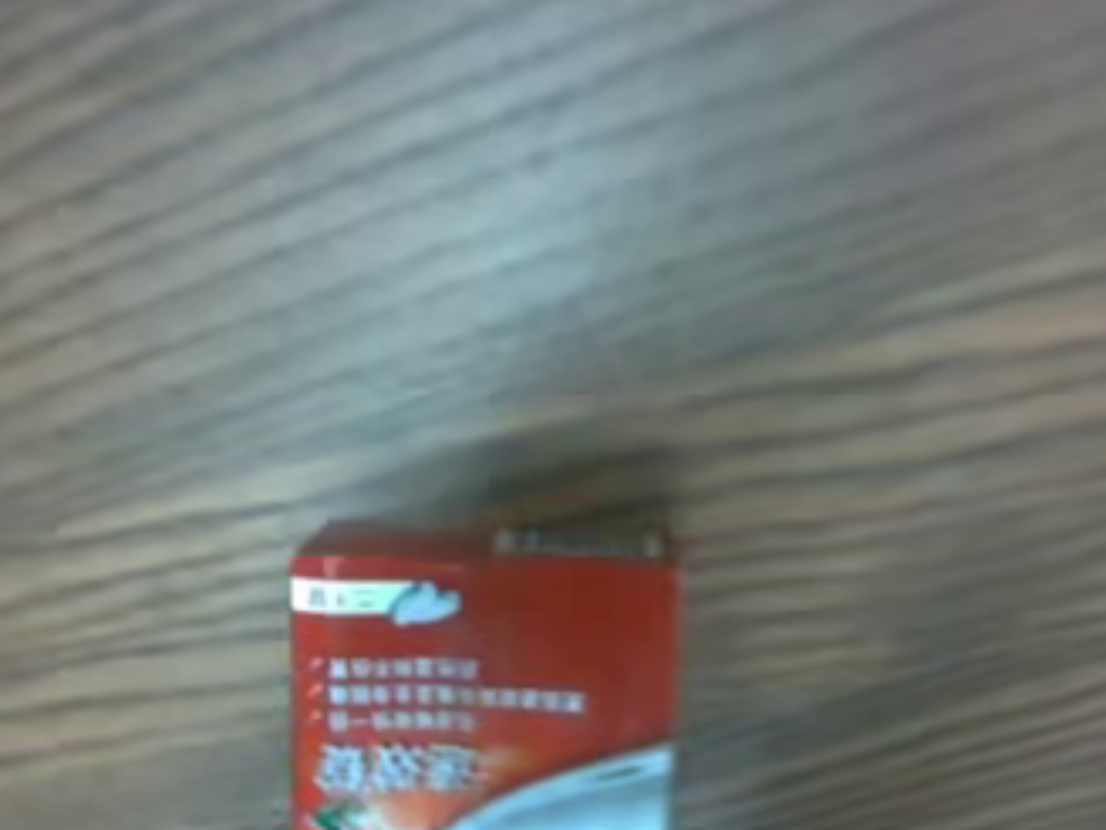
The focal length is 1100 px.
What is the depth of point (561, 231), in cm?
21.2
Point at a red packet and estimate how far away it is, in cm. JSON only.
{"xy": [483, 639], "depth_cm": 18.2}
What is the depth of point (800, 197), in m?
0.208
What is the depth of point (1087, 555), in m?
0.216
